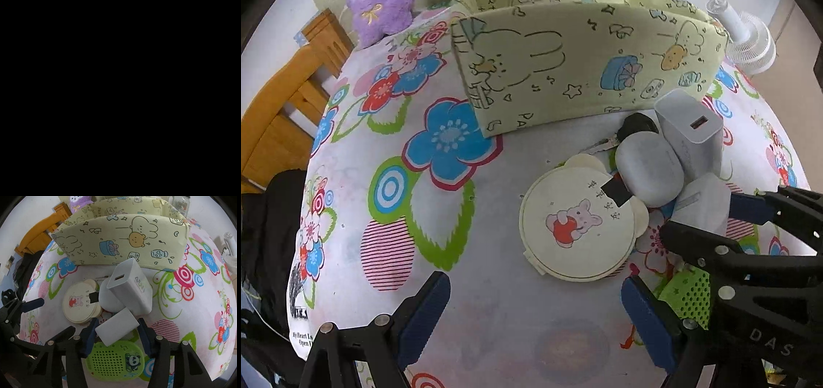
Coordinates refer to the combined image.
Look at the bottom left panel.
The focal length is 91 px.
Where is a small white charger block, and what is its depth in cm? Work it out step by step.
Position in the image: (117, 327)
Edge pixels: (110, 318), (123, 337)
Apparent span = √((123 − 110)² + (337 − 318)²) = 23 px
Actual span ≈ 2.5 cm
Distance = focal length × actual span / apparent span = 91 × 2.5 / 23 = 9.9 cm
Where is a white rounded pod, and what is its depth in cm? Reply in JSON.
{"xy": [109, 300], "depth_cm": 12.5}
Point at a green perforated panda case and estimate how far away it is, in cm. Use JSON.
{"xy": [115, 360], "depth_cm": 10.9}
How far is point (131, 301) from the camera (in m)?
0.096
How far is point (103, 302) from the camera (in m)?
0.128
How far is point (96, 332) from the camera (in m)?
0.095
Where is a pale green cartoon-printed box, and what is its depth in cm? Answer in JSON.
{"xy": [118, 244], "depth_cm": 10.5}
